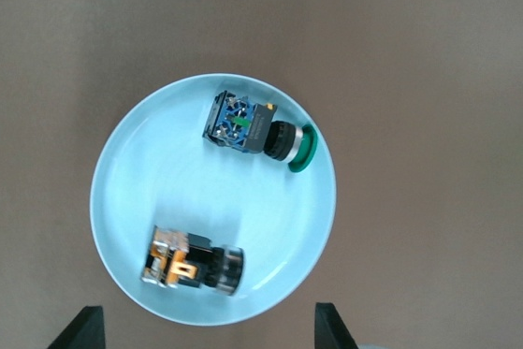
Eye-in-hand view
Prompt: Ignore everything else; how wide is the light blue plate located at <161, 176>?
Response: Something like 18.4 cm.

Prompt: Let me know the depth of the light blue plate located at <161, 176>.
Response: 26.3 cm or so.

